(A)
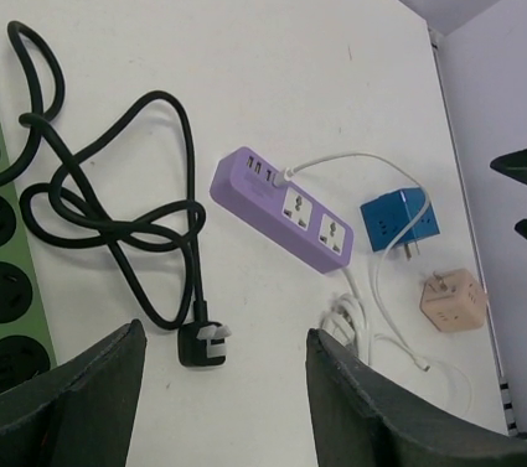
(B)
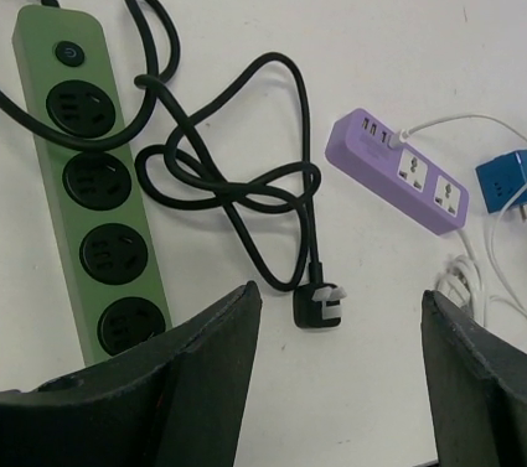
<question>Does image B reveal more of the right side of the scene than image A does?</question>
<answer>No</answer>
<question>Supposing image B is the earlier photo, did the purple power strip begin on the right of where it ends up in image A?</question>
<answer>Yes</answer>
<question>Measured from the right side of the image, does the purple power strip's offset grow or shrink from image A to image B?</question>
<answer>Shrink</answer>
